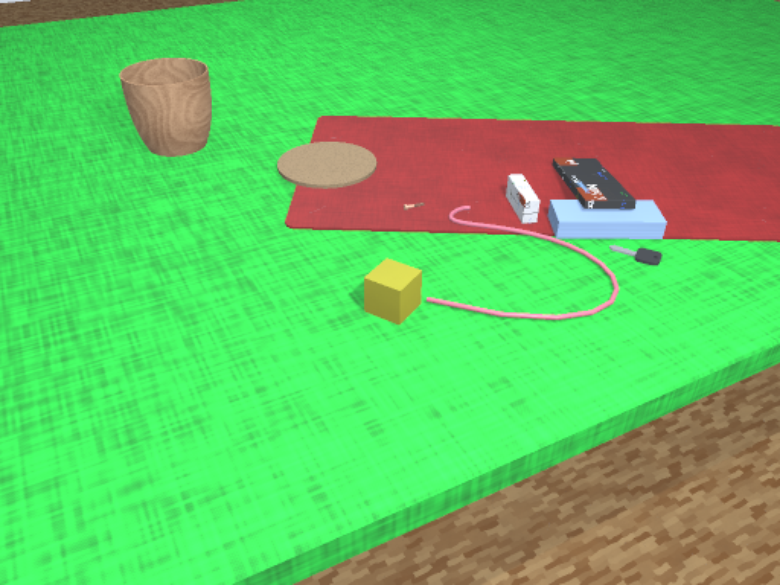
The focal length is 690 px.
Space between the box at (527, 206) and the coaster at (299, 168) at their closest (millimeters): 139
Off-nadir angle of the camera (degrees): 54
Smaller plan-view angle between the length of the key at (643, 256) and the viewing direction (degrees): 62
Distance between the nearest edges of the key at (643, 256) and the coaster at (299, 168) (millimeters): 248
